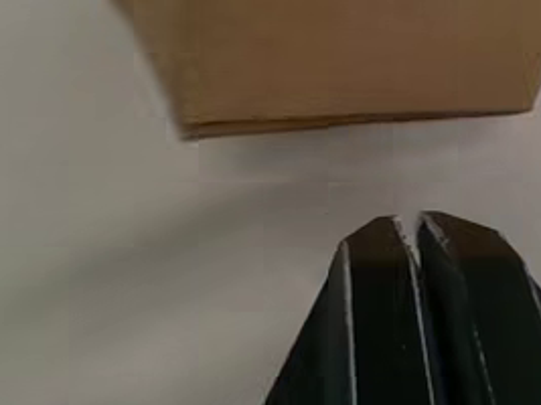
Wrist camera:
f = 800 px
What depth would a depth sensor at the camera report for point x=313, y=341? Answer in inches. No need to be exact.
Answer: 3
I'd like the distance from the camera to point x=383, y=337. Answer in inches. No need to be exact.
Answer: 3
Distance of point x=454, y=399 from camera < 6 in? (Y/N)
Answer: Y.
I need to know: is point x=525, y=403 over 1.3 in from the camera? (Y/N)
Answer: Y.
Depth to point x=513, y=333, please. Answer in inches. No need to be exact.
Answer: 3
